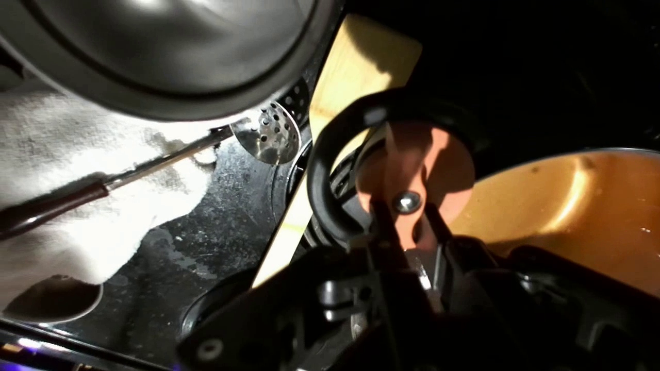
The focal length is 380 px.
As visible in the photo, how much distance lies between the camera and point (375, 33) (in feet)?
0.818

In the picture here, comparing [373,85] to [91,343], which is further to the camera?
[91,343]

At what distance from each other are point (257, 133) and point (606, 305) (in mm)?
245

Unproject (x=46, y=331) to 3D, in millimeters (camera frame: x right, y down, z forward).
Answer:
(-305, 155, 403)

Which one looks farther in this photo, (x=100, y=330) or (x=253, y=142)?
(x=100, y=330)

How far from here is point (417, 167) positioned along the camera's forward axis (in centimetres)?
16.2

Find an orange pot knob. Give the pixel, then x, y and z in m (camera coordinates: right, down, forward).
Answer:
(413, 174), at (0.034, -0.005, 0.161)

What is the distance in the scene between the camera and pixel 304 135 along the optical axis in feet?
1.004

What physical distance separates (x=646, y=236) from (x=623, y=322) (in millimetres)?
248

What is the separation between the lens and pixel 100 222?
27.3cm

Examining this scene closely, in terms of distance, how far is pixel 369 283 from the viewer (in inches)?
4.74

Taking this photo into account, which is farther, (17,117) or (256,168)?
(256,168)

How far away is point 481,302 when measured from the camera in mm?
94

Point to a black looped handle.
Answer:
(319, 174)

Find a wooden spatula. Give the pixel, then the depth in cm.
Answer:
(345,77), 26.3 cm

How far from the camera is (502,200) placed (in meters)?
0.352

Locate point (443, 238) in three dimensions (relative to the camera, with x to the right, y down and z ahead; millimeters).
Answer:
(39, 18, 133)

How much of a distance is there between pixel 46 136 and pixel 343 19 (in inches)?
8.01

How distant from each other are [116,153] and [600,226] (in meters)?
0.392

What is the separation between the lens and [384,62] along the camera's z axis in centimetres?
26.0
